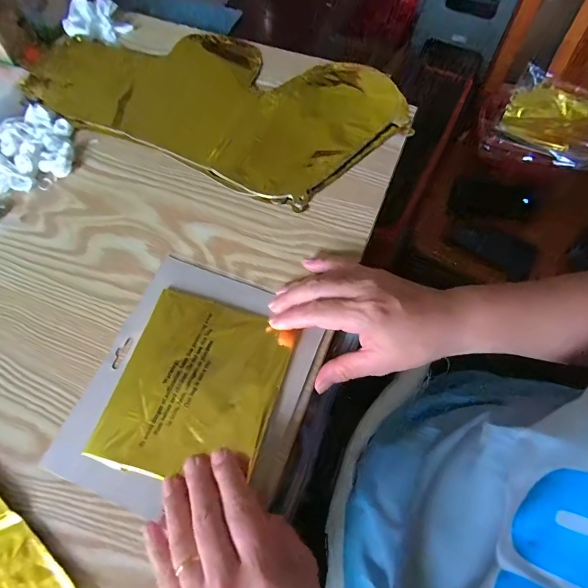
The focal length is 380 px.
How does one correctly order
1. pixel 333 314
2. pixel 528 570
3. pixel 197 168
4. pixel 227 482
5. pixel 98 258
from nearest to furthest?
pixel 528 570 → pixel 227 482 → pixel 333 314 → pixel 98 258 → pixel 197 168

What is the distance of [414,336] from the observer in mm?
275

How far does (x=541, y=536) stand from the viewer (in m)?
0.180

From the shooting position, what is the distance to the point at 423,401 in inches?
15.33

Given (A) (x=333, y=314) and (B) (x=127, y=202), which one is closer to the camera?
(A) (x=333, y=314)

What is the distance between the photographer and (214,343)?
0.314 meters

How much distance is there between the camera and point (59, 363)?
1.052 feet

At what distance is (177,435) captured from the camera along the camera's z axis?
0.284 m

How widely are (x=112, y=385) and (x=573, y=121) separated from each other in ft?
3.309

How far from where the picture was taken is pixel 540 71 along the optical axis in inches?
31.30

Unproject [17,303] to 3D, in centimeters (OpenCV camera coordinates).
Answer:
(-25.3, 0.9, 34.4)

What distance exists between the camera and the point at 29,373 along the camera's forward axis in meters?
0.318

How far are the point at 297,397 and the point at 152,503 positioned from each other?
5.08 inches

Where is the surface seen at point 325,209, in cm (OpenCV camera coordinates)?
(3.2, -8.5, 37.6)

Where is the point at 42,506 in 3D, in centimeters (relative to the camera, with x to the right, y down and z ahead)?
(-18.4, 15.6, 27.5)

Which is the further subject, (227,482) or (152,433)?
(152,433)

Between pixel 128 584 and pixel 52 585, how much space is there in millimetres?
50

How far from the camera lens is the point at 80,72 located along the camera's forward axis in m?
0.471

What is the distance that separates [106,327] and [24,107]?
30.4 cm

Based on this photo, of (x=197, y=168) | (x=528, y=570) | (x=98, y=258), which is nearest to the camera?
(x=528, y=570)

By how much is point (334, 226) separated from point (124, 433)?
0.254 m

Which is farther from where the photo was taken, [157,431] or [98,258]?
[98,258]

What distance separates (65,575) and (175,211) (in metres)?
0.306
